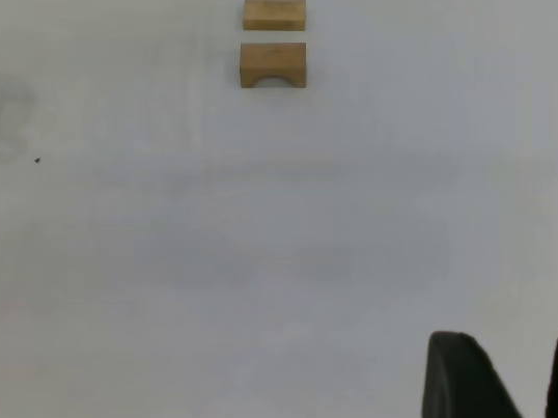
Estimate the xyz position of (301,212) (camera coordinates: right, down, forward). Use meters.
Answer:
(0.019, 0.003, 0.523)

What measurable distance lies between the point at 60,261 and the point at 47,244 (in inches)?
0.82

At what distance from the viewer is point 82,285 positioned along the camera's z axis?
1.611 feet

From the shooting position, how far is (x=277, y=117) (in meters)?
0.57

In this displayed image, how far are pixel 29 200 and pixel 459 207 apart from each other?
0.36 metres

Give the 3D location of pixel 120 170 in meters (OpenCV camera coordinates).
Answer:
(-0.137, -0.033, 0.544)

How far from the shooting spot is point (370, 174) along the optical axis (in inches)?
21.30

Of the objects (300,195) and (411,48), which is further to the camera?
(411,48)

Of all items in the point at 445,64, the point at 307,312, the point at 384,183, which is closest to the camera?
the point at 307,312

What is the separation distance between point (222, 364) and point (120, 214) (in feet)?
0.51

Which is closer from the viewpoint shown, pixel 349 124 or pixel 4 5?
pixel 349 124

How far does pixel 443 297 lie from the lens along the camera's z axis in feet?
1.60

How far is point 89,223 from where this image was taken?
1.699 feet

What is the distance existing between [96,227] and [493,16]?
1.418 ft

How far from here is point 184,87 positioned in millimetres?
591

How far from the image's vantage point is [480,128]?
56.5 centimetres

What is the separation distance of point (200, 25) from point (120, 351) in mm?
335

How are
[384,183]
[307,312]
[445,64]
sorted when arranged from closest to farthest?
[307,312], [384,183], [445,64]

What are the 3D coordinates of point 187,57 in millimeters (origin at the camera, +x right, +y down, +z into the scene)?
(-89, -147, 610)

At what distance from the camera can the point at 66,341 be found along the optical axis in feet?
1.54

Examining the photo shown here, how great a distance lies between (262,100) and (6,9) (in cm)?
28.9

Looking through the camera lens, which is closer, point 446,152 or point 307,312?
point 307,312

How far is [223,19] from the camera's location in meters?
0.64
